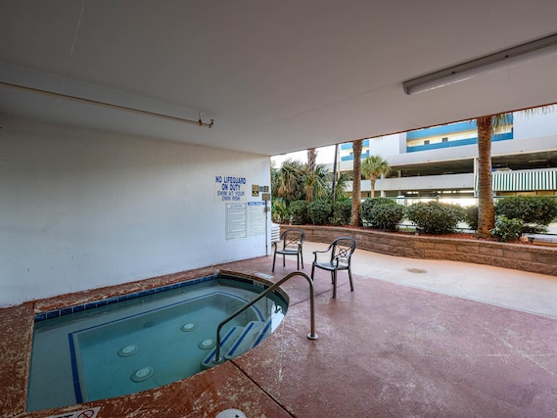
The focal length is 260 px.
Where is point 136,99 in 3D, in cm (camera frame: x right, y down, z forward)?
(-166, -128, 299)

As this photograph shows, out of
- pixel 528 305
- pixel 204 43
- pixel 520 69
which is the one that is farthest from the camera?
pixel 528 305

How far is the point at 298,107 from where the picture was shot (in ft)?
10.8

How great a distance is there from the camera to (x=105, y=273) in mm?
4194

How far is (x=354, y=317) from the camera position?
3059 millimetres

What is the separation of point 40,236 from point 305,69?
13.9 ft

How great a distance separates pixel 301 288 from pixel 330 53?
3185 millimetres

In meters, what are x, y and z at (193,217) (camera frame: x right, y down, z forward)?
(-1.74, 0.18, 5.22)

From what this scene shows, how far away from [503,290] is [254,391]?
13.6 ft

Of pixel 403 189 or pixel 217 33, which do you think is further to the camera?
pixel 403 189

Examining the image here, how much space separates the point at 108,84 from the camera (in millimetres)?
2614

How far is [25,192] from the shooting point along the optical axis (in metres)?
3.55

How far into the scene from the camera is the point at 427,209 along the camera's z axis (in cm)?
615

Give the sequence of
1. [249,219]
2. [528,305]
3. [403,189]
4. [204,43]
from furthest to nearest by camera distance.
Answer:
[403,189] → [249,219] → [528,305] → [204,43]

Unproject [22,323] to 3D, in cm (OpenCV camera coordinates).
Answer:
(-298, 133, 295)

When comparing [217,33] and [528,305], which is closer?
[217,33]

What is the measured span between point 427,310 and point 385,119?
8.72 ft

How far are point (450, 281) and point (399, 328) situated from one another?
2.22 meters

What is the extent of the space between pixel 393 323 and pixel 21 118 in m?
5.51

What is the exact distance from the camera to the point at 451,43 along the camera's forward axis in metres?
2.03

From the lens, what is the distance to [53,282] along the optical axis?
3.75 metres

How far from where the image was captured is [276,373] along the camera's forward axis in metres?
2.07

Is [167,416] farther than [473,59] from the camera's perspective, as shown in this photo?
No
